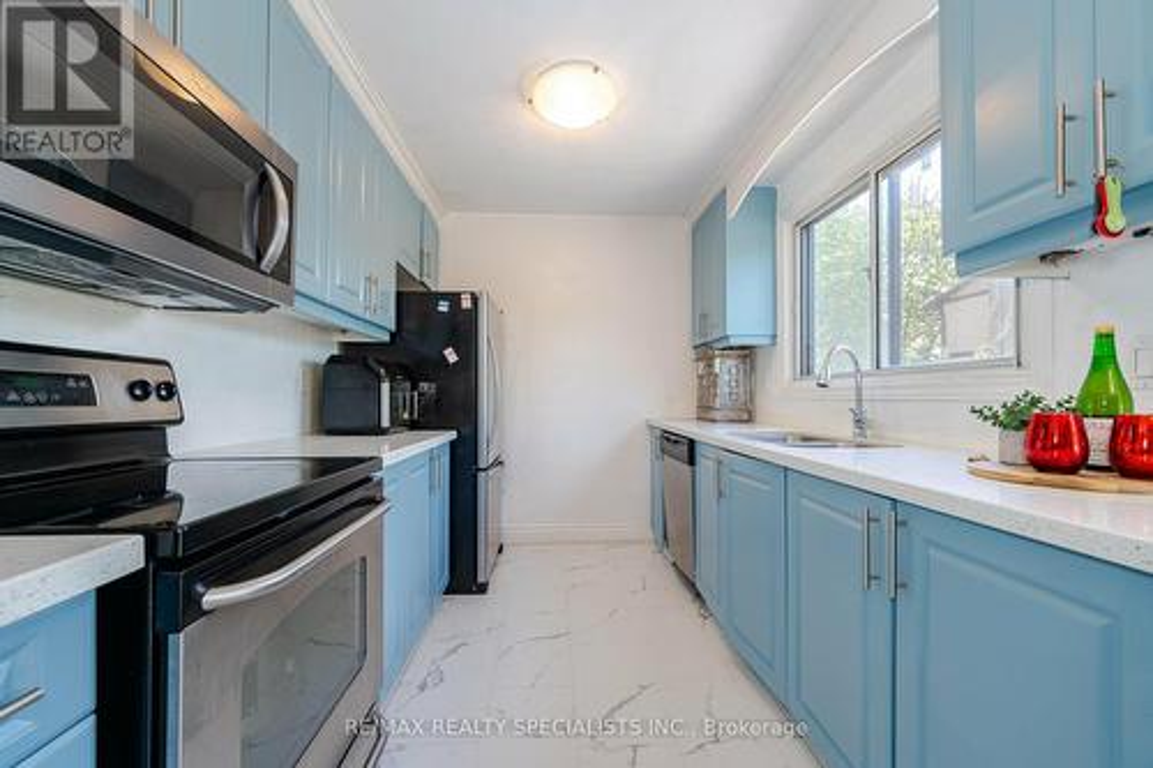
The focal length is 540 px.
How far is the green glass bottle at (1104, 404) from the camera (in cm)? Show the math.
Edges: (1106, 325), (1102, 468)
Physical size ≈ 29.1 cm
Apparent size = √((1106 − 1102)² + (468 − 325)²) = 143 px
Distance = focal length × physical size ÷ apparent size = 540 × 29.1 ÷ 143 = 109.9 cm
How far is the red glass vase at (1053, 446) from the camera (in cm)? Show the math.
Edges: (1025, 442), (1088, 442)
Physical size ≈ 12.2 cm
Apparent size = 1088 − 1025 = 63 px
Distance = focal length × physical size ÷ apparent size = 540 × 12.2 ÷ 63 = 104.6 cm
